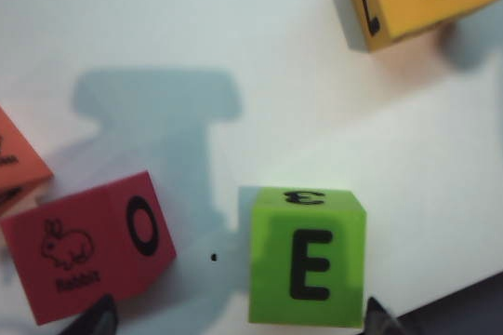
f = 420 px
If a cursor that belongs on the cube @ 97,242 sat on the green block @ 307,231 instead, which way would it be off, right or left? right
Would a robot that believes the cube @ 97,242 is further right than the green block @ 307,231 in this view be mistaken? yes
